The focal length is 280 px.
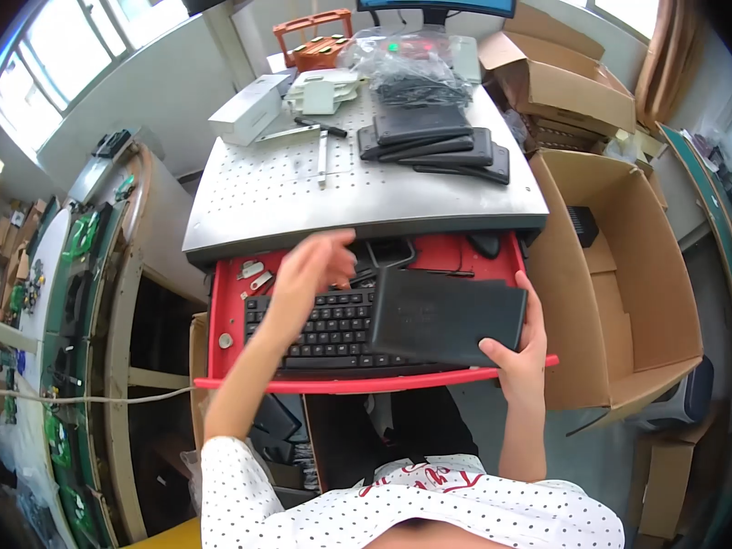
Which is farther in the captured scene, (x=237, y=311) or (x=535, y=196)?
(x=237, y=311)

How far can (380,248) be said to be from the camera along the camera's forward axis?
1.562 feet

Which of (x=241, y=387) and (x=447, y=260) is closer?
(x=241, y=387)

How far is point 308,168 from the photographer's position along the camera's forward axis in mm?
465

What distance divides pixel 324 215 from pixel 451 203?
0.197m

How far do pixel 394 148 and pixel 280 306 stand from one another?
1.057ft

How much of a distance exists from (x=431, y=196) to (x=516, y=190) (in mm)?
155

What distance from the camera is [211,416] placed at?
283 millimetres

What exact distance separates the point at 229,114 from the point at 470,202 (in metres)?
0.494

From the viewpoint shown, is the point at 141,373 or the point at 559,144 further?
the point at 559,144

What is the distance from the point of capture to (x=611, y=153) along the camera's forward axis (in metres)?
0.769

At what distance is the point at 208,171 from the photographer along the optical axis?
0.503 m

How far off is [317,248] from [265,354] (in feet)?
0.408

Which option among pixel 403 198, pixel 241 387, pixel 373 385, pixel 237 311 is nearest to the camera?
pixel 241 387

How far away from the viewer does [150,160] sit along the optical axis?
2.566 feet

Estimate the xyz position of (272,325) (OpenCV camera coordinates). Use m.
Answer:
(-0.093, 0.050, 0.264)

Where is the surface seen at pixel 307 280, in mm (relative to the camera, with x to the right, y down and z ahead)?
(-54, 5, 259)

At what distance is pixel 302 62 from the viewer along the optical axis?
553 millimetres

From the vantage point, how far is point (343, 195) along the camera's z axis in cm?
43.2

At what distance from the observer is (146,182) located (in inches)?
28.24

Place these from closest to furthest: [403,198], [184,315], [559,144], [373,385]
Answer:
[373,385] < [403,198] < [559,144] < [184,315]

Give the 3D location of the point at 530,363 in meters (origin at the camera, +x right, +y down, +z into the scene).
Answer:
(0.168, 0.089, 0.240)

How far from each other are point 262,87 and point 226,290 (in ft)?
1.467
